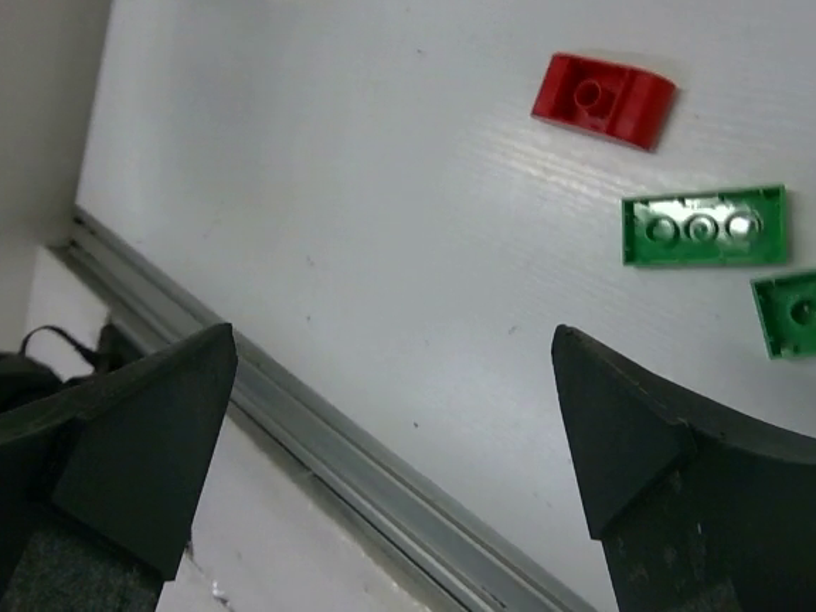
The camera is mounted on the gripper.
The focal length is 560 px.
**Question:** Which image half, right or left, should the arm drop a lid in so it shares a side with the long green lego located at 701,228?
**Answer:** right

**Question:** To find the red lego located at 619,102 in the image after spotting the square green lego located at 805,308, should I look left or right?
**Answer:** left

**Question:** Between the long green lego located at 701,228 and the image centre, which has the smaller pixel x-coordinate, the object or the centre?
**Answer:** the centre

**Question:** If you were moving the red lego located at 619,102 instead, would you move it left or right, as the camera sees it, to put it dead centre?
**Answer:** left

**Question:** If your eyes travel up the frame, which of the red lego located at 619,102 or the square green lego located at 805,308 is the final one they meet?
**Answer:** the red lego

